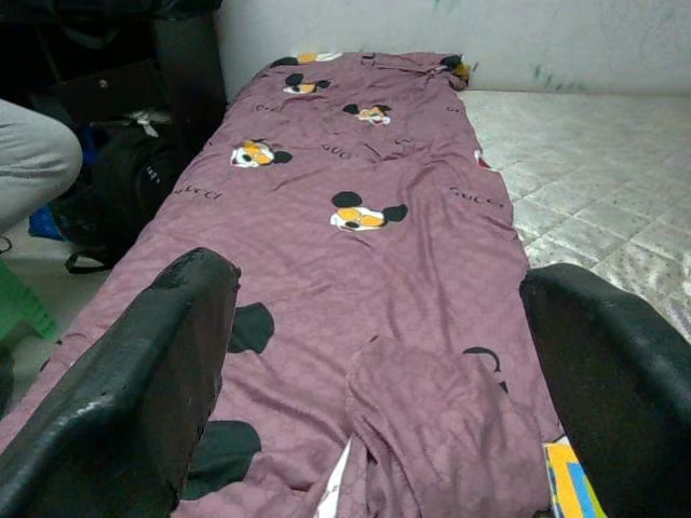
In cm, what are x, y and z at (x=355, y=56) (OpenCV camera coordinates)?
(3.7, -58.5, 128.3)

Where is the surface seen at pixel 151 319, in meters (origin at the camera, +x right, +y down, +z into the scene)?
(-0.029, 0.010, 0.068)

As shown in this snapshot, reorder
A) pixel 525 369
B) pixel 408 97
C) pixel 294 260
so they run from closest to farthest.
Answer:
pixel 525 369 < pixel 294 260 < pixel 408 97

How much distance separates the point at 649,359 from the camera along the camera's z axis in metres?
0.063

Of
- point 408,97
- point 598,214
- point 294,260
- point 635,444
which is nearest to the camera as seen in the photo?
point 635,444

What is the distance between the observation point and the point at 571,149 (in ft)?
3.200

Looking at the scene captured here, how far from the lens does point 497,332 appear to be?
0.510 meters

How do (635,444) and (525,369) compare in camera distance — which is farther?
(525,369)

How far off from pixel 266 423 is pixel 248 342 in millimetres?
107

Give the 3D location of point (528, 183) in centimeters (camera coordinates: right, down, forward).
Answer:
(36.0, -14.0, 85.0)

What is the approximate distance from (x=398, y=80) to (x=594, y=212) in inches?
26.70

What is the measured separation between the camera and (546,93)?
4.219 ft

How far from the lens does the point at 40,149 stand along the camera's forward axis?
2.590 feet

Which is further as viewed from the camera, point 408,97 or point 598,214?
point 408,97

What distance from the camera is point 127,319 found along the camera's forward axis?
0.068 m

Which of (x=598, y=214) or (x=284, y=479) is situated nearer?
(x=284, y=479)

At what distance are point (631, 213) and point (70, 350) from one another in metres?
0.872

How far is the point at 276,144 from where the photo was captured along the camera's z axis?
37.56 inches

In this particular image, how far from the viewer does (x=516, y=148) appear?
0.983 meters

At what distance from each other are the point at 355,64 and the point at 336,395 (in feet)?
3.497

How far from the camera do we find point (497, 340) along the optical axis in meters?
0.502

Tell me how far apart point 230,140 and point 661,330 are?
0.983 meters

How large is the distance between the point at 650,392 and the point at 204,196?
0.798 metres
